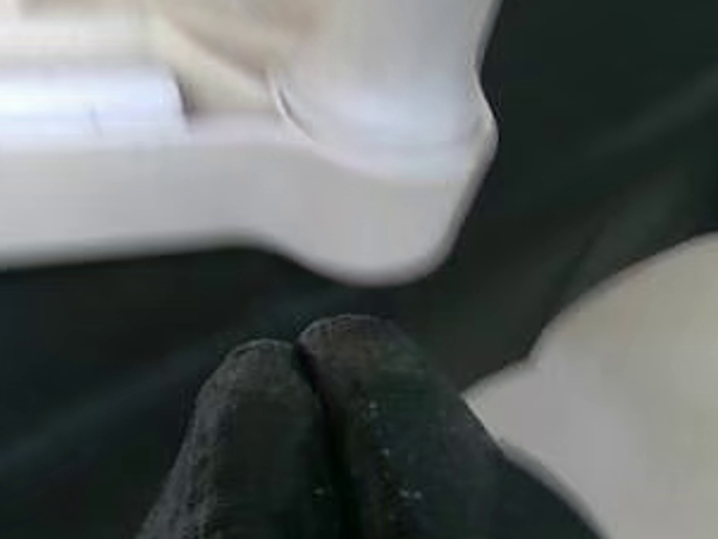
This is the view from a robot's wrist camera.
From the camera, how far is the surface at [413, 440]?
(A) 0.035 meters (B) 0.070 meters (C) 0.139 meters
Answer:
(B) 0.070 meters
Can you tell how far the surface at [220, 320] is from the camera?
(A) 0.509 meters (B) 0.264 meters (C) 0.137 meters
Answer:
(B) 0.264 meters
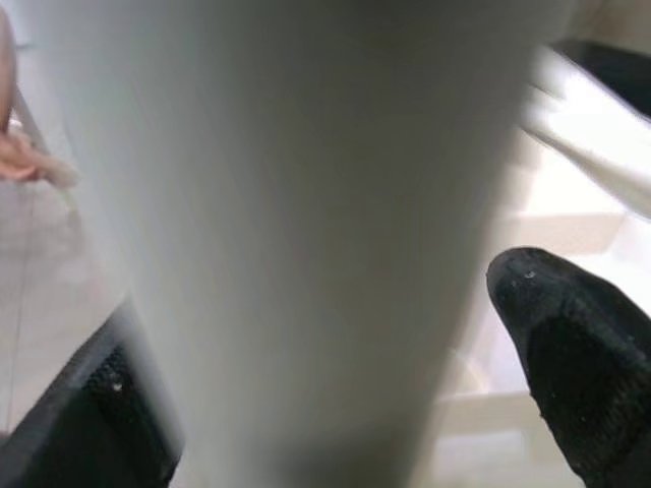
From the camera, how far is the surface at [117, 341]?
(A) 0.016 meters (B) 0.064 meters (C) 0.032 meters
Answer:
(B) 0.064 meters
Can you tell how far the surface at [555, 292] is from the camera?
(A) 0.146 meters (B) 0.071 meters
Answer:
(B) 0.071 meters
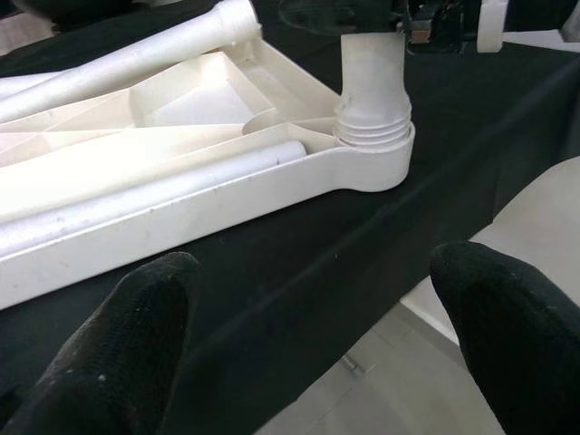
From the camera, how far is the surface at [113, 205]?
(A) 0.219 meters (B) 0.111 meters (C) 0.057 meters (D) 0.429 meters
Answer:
(A) 0.219 meters
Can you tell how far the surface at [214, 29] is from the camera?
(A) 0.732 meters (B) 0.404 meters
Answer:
(B) 0.404 meters
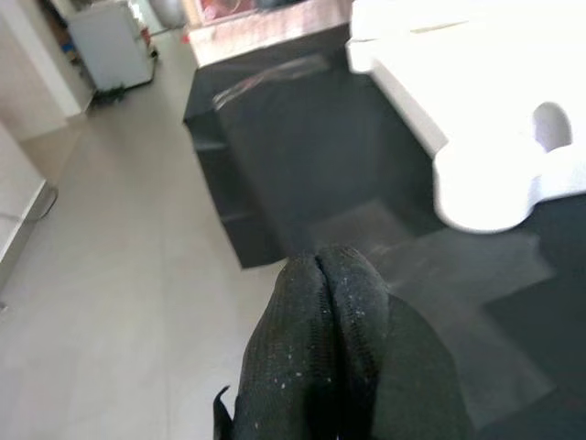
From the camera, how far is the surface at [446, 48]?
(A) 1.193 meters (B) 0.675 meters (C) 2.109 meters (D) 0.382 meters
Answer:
(D) 0.382 meters
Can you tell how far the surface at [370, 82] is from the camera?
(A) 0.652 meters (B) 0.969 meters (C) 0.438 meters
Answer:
(C) 0.438 meters
